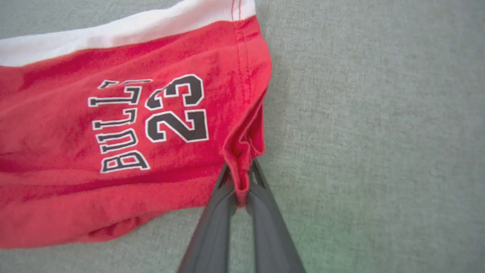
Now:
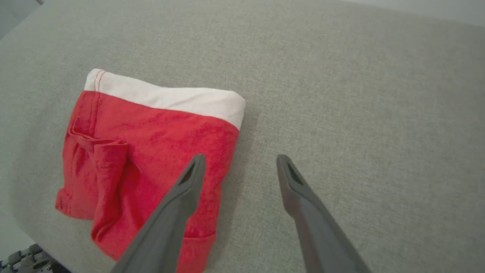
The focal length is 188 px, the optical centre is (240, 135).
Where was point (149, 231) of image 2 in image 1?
on the gripper
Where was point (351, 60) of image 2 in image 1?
[285, 96]
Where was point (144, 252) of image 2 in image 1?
on the gripper
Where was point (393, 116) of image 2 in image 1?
[355, 218]
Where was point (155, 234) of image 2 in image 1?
on the gripper
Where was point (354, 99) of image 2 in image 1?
[288, 188]
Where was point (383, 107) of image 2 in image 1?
[339, 199]
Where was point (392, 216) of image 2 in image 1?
out of view
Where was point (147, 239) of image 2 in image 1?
on the gripper
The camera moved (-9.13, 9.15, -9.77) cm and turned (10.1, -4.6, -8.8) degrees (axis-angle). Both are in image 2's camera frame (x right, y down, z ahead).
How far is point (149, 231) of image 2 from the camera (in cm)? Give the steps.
Same point in image 1: it moves with the camera, so can't triangulate
Depth ≈ 6.3 cm
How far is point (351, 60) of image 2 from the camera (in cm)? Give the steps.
Same point in image 1: (285, 96)
Lens distortion: small
With the camera's turn undone = (285, 96) rotated by (-10.1, 4.6, 8.8) degrees = (303, 138)
Disparity in y = 138 − 60 = 78 px
Pixels from centre = 138 − 135 = 3 px
Depth = (focal length × move down − pixels from centre × move ahead) / disparity = (188 × 9.15 − 3 × (-9.77)) / 78 = (1720.2 − (-29.31)) / 78 = 1749.51 / 78 = 22.4 cm
